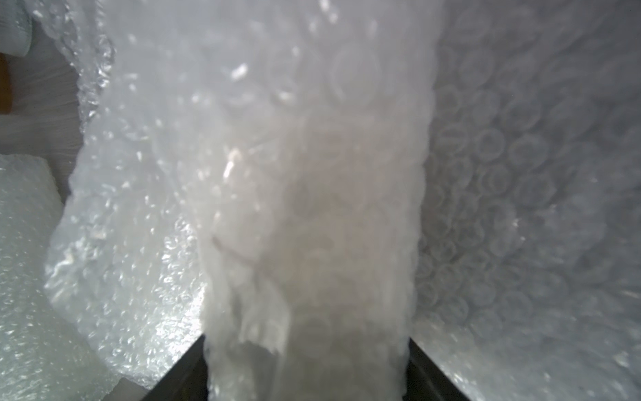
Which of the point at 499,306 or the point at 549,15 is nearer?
the point at 549,15

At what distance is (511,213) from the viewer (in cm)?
7.9

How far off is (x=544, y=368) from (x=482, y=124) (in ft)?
0.28

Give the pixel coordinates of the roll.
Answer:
(310, 209)

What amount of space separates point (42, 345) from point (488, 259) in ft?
1.19

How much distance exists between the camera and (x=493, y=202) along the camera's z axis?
8.1cm

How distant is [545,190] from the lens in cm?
7.4

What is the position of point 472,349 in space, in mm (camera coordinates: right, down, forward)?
(61, 56, 96)

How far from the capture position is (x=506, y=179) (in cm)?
7.7

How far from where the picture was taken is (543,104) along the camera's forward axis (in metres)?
0.07

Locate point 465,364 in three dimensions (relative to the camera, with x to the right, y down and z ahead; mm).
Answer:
(59, 63, 98)

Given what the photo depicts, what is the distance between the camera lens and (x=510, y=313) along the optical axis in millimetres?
87

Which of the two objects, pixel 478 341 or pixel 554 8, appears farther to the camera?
pixel 478 341

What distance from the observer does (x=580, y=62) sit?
0.213 feet

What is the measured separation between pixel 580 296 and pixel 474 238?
3.2cm

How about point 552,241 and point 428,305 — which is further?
point 428,305

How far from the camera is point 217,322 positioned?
74mm

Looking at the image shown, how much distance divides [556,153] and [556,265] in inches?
1.31
